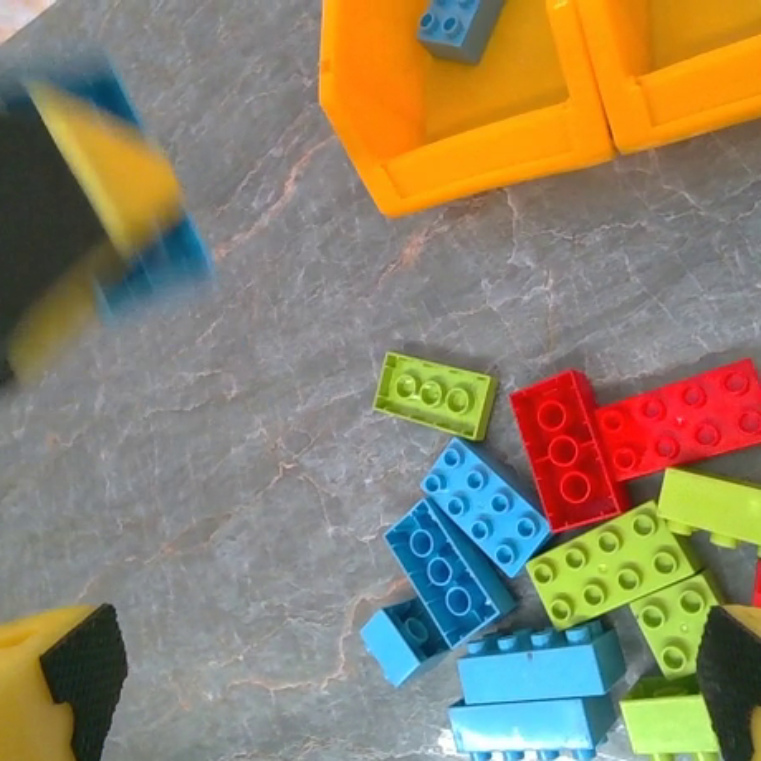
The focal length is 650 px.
> Which side of the blue brick at (x=464, y=483) is the lime green lego at (x=629, y=558) on, right or left?
right
> Viewing this photo upside down, on which side of the blue brick at (x=464, y=483) does the lime green lego at (x=629, y=558) appear: left or right?
left
